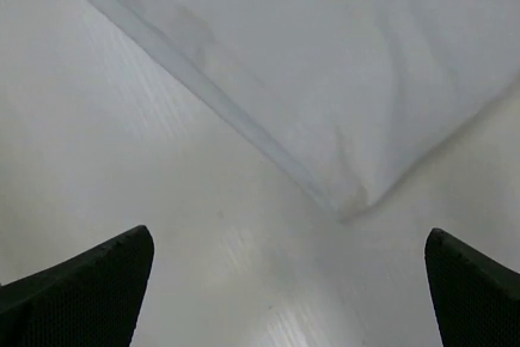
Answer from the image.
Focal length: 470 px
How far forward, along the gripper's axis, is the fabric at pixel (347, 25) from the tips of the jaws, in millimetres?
The forward offset of the fabric at pixel (347, 25) from the gripper's fingertips along the tool axis is 171 millimeters.
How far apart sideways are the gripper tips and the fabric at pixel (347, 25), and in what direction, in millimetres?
The left/right displacement of the fabric at pixel (347, 25) relative to the tool tip is 29 millimeters right.
